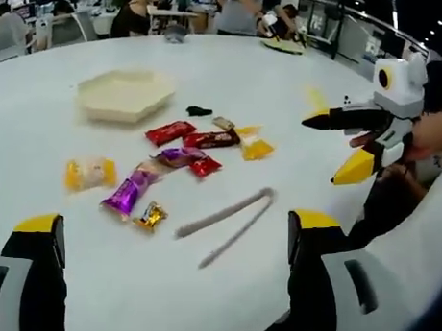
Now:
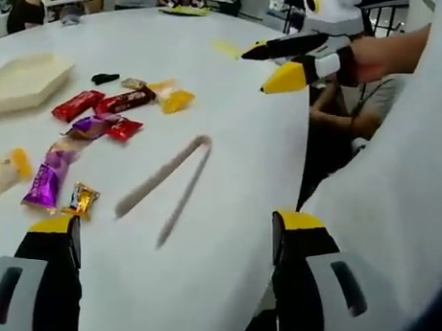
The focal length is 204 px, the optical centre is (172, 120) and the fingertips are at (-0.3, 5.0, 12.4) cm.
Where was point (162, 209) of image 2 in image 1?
[214, 241]
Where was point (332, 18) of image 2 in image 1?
[401, 99]
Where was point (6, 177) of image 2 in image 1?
[91, 178]
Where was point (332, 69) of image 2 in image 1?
[395, 158]
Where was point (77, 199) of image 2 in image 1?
[149, 214]
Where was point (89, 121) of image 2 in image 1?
[177, 153]
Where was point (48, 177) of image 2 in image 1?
[130, 191]
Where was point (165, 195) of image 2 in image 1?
[221, 231]
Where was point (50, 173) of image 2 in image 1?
[133, 188]
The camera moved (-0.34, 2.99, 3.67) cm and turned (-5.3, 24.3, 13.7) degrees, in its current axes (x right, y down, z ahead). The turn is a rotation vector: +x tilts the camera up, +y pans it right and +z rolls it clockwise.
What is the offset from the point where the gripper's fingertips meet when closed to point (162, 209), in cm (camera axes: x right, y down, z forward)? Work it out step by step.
Same point in image 1: (214, 241)
Lens distortion: too large to triangulate
Depth by eye ≈ 17.7 cm
Right of the camera ≈ -0.9 cm
Down from the camera ≈ 8.3 cm
From the fingertips = (right, down, depth) − fingertips = (-0.9, 8.3, 17.7) − (-0.3, 5.0, 12.4) = (-0.6, 3.3, 5.3) cm
Between the fingers? no
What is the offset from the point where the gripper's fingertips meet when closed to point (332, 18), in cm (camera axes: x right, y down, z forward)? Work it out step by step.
Same point in image 1: (401, 99)
Lens distortion: too large to triangulate
Depth by eye ≈ 16.1 cm
Right of the camera ≈ 18.9 cm
Down from the camera ≈ -12.0 cm
From the fingertips = (right, down, depth) − fingertips = (18.9, -12.0, 16.1) − (-0.3, 5.0, 12.4) = (19.2, -17.0, 3.7) cm
Between the fingers? no
